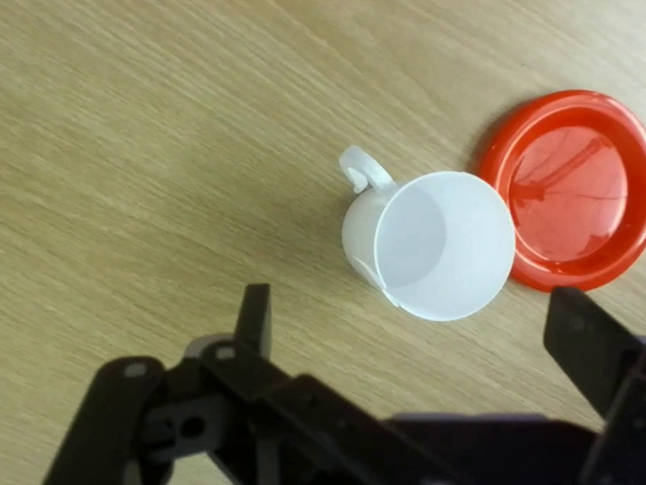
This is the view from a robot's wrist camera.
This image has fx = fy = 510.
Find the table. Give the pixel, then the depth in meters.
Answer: [81, 164], 0.285 meters
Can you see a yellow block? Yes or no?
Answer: No
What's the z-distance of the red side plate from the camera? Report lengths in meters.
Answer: 0.339 meters
